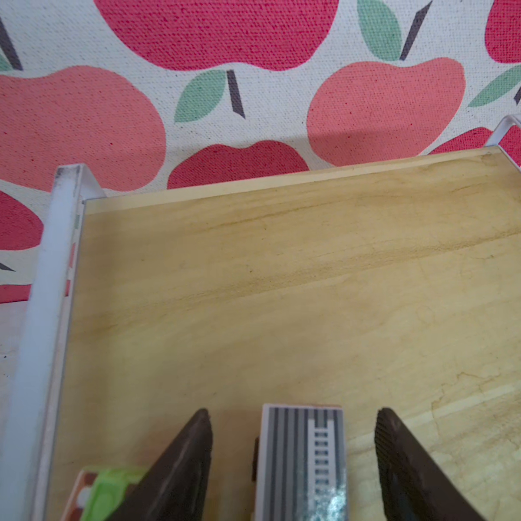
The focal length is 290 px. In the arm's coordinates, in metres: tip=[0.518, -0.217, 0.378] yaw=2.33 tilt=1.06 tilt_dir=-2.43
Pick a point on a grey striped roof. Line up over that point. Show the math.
Grey striped roof: pixel (305, 456)
Where the gripper would land: (296, 420)
Gap right in the picture: about 0.002 m
Gap up in the picture: about -0.010 m
Picture right, in the arm's axes = (cos(yaw), sin(yaw)) = (cos(2.33), sin(2.33)) = (-0.688, 0.725)
Picture up, in the arm's axes = (-sin(yaw), cos(yaw)) = (-0.725, -0.688)
Move = gap right * picture right + gap up * picture up = 0.002 * (-0.688, 0.725) + (-0.010) * (-0.725, -0.688) = (0.006, 0.008) m
Goal = tip + move = (0.518, -0.217) + (0.006, 0.008) = (0.524, -0.209) m
Distance to move = sqrt(0.006^2 + 0.008^2) = 0.010 m
Lined up before moving (within 0.02 m)? 0.010 < 0.02, so yes
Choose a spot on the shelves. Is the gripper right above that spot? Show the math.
Shelves: pixel (336, 270)
Where the gripper would land: (296, 420)
Gap right in the picture: about 0.024 m
Gap up in the picture: about 0.069 m
Picture right, in the arm's axes = (cos(yaw), sin(yaw)) = (cos(2.33), sin(2.33)) = (-0.688, 0.725)
Picture up, in the arm's axes = (-sin(yaw), cos(yaw)) = (-0.725, -0.688)
Move = gap right * picture right + gap up * picture up = 0.024 * (-0.688, 0.725) + 0.069 * (-0.725, -0.688) = (-0.067, -0.030) m
Goal = tip + move = (0.518, -0.217) + (-0.067, -0.030) = (0.451, -0.247) m
Distance to move = sqrt((-0.067)^2 + (-0.030)^2) = 0.073 m
Lined up (within 0.02 m)? 0.073 >= 0.02, so no
